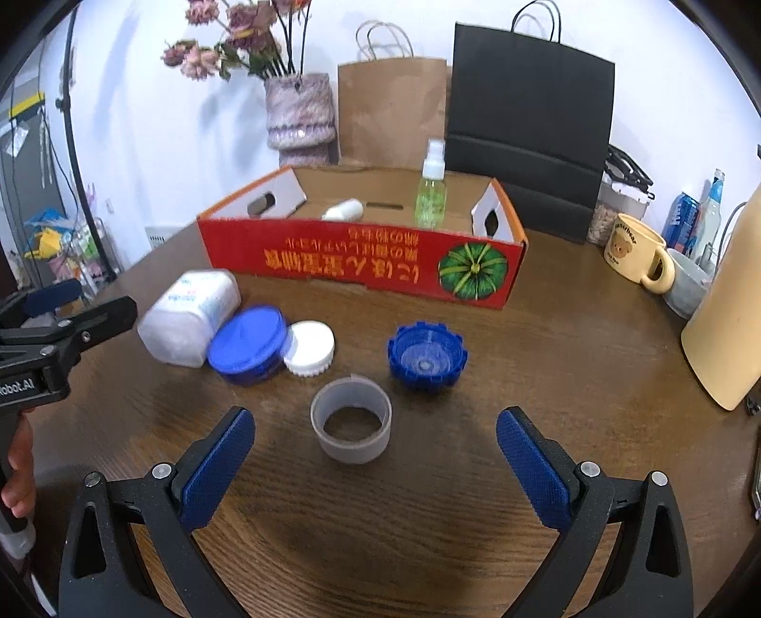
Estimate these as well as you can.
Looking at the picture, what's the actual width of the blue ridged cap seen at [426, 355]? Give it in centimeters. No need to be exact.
5 cm
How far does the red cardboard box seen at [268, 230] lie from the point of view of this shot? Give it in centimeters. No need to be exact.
25 cm
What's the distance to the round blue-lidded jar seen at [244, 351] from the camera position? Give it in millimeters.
182 mm
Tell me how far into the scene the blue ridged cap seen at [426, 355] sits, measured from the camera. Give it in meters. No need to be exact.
0.20 m
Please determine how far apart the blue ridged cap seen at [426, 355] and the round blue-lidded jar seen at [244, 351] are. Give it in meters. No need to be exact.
0.12 m
